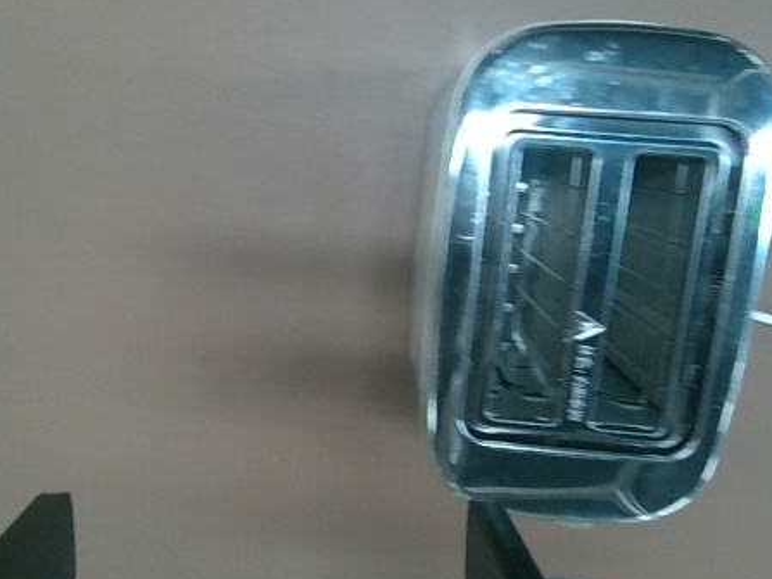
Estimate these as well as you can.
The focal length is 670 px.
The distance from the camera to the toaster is 327 mm.
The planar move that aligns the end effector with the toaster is 149 mm to the right and 25 mm up.
